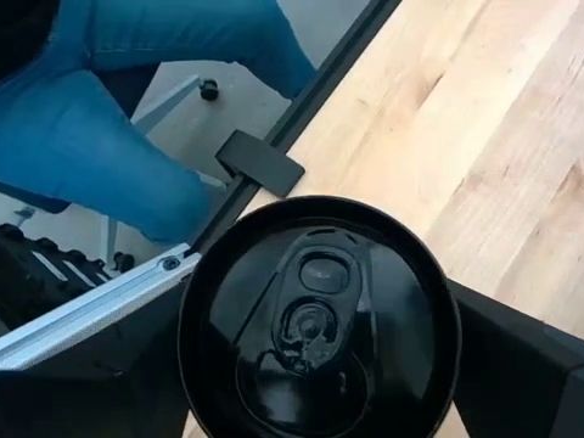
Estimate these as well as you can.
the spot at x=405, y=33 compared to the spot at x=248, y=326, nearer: The spot at x=248, y=326
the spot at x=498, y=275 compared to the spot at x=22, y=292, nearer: The spot at x=498, y=275
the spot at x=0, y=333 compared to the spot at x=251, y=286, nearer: The spot at x=251, y=286
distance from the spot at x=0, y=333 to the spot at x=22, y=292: 4.8 centimetres
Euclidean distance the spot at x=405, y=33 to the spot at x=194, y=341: 26.1 centimetres
